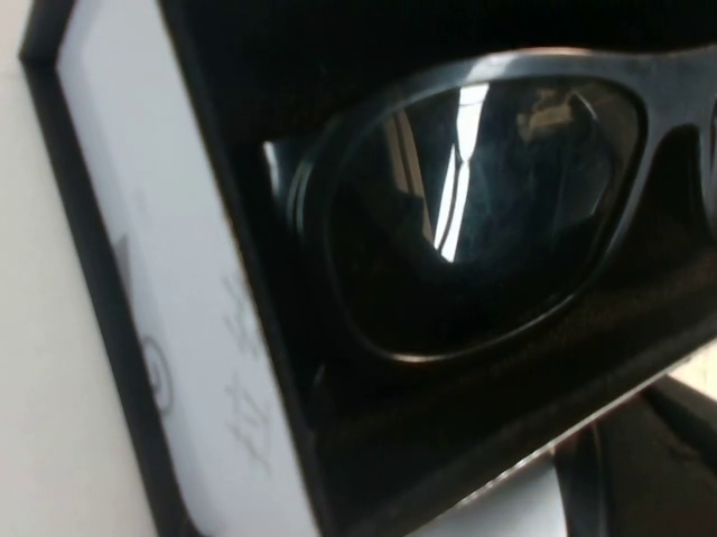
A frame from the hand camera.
Estimate the camera's range to point [632, 517]. Give it in cm. Approximately 6.9 centimetres
farther from camera: point [574, 498] or point [623, 503]? Point [574, 498]
Guess how far point [680, 462] is from the lens. Give it in cm. Approximately 8.2 centimetres
I'd like to know the distance between point [640, 469] and point [661, 502]. Give it in cm. Approximately 0.8 centimetres
Work out how far point [661, 502] is from the camera's viewpoint. Give it in cm. Approximately 7.2 centimetres
distance from camera to point [655, 486]? Give it in cm. Approximately 7.6 centimetres
